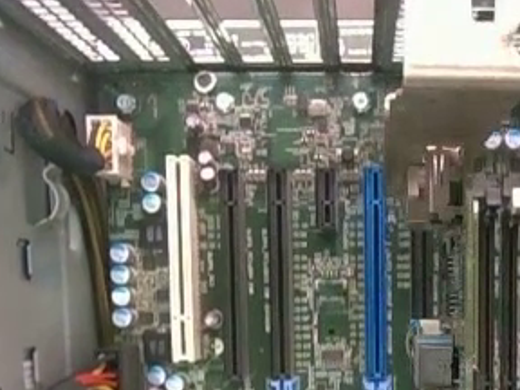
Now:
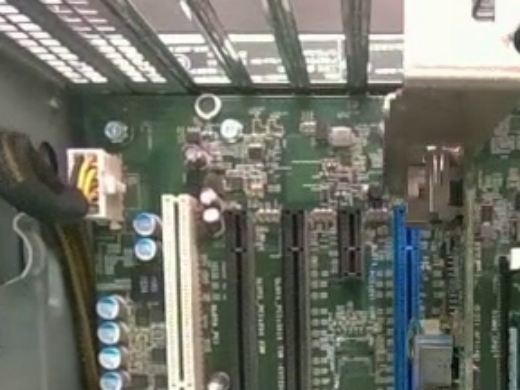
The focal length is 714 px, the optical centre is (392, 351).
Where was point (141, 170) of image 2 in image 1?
[148, 136]
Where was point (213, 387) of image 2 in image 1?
[209, 321]
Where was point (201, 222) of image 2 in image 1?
[199, 181]
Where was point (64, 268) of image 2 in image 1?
[82, 217]
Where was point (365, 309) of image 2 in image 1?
[339, 256]
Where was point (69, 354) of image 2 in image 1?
[86, 291]
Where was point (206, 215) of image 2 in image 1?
[203, 174]
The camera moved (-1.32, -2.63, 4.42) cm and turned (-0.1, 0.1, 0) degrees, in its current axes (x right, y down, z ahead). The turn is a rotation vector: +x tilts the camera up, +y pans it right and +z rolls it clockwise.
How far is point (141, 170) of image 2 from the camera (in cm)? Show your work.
In image 1: (148, 136)
Lens distortion: small
With the camera's turn undone = (148, 136) rotated by (0.1, -0.1, 0) degrees = (146, 135)
Shift in y = 135 - 170 = -35 px
Pixels from centre = 135 - 351 = -216 px
Depth = (focal length * move down - pixels from centre * move ahead) / shift = (714 * (-2.63) - (-216) * 4.42) / (-35) = (-1877.82 - (-954.72)) / (-35) = -923.1 / (-35) = 26.4 cm
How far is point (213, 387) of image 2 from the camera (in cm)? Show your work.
In image 1: (209, 321)
Lens distortion: small
With the camera's turn undone = (209, 321) rotated by (0.1, -0.1, 0) degrees = (208, 320)
Shift in y = 320 - 387 = -67 px
Pixels from centre = 320 - 351 = -31 px
Depth = (focal length * move down - pixels from centre * move ahead) / shift = (714 * (-2.63) - (-31) * 4.42) / (-67) = (-1877.82 - (-137.02)) / (-67) = -1740.8 / (-67) = 26.0 cm
